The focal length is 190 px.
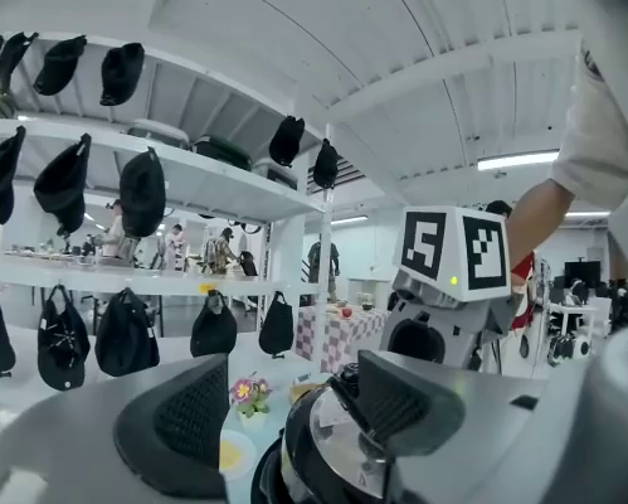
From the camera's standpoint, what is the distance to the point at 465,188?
2.986m

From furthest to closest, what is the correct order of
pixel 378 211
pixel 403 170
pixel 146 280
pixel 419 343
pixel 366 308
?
pixel 378 211
pixel 403 170
pixel 366 308
pixel 146 280
pixel 419 343

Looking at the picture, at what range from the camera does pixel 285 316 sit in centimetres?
72.0

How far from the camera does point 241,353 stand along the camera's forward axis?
0.899 m

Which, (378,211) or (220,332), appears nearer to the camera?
(220,332)

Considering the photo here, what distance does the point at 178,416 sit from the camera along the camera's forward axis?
4.3 centimetres

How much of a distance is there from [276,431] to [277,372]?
1.312 feet

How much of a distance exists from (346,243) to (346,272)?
2.494 ft

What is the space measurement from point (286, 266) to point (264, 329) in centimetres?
71.3

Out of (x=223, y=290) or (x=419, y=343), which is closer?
(x=419, y=343)

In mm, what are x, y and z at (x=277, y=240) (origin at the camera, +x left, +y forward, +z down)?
(266, 1371, -89)

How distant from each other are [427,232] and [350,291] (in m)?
4.466

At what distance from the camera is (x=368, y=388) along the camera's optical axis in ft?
0.254

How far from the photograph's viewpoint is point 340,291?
4577 millimetres

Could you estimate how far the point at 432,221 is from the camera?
0.138 meters

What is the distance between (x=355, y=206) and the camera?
4552 millimetres

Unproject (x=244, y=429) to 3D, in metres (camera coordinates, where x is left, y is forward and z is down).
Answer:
(0.170, 0.361, 0.464)

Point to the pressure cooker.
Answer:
(315, 495)
